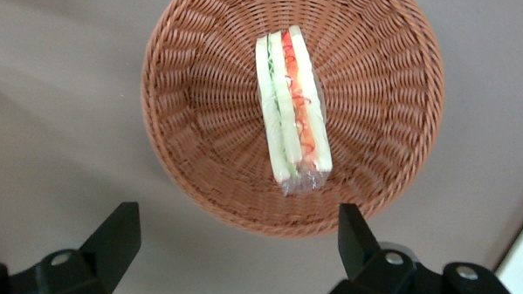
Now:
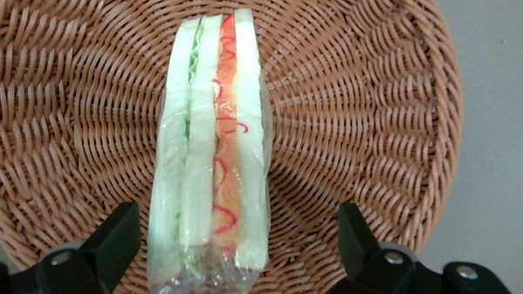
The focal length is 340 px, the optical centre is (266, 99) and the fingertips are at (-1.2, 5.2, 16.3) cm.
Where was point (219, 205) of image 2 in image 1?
[303, 142]
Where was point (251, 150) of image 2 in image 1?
[315, 112]
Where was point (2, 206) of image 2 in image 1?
[174, 165]
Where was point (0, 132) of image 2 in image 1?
[164, 123]
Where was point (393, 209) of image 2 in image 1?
[407, 138]
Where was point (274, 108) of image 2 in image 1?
[322, 84]
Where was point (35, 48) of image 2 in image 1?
[172, 71]
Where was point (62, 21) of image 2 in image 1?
[183, 51]
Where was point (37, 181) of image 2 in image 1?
[186, 149]
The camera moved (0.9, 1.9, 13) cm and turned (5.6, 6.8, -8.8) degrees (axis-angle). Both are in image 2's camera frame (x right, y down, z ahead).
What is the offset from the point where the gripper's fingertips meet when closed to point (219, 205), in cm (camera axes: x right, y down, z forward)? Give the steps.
Match in image 1: (303, 142)
Lens distortion: small
Corrected for the turn = (303, 142) rotated by (-5.6, -6.8, 8.8) degrees = (253, 178)
Shift in x = 253 − 219 = 34 px
Pixels from centre = 253 − 266 = -13 px
Depth = (focal length × move right − pixels from centre × move ahead) / shift = (340 × 0.9 − (-13) × 13) / 34 = (306 − (-169)) / 34 = 475 / 34 = 14.0 cm
Right of the camera = (x − centre x) × depth / focal length = (219 − 266) × 14.0 / 340 = -1.9 cm
Down from the camera = (y − centre y) × depth / focal length = (205 − 99) × 14.0 / 340 = 4.4 cm
Offset = (right, down, depth) − fingertips = (-1.9, 4.4, 14.0) − (-1.2, 5.2, 16.3) = (-0.7, -0.8, -2.3) cm
Would closing now pinch that exact spot? maybe
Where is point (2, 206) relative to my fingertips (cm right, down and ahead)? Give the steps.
Match in image 1: (174, 165)
Lens distortion: small
Corrected for the turn = (174, 165) rotated by (-5.6, -6.8, 8.8) degrees = (114, 185)
Shift in x = 114 − 2 = 112 px
Pixels from centre = 114 − 266 = -152 px
Depth = (focal length × move right − pixels from centre × move ahead) / shift = (340 × 0.9 − (-152) × 13) / 112 = (306 − (-1976)) / 112 = 2282 / 112 = 20.4 cm
Right of the camera ≈ -16.0 cm
Down from the camera ≈ 6.5 cm
Offset = (right, down, depth) − fingertips = (-16.0, 6.5, 20.4) − (-1.2, 5.2, 16.3) = (-14.8, 1.3, 4.1) cm
Would closing now pinch that exact spot? no
